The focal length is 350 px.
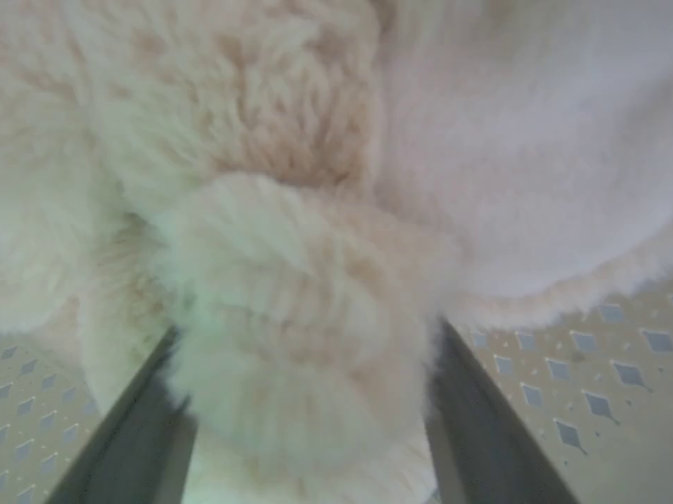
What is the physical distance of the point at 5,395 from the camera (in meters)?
0.143

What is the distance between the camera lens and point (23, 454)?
5.41 inches

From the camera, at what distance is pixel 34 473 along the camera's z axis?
0.449 ft

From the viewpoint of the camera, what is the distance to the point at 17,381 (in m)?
0.150

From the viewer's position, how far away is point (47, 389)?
0.157 meters

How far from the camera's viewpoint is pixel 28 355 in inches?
6.25

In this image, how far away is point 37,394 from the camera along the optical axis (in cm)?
15.3
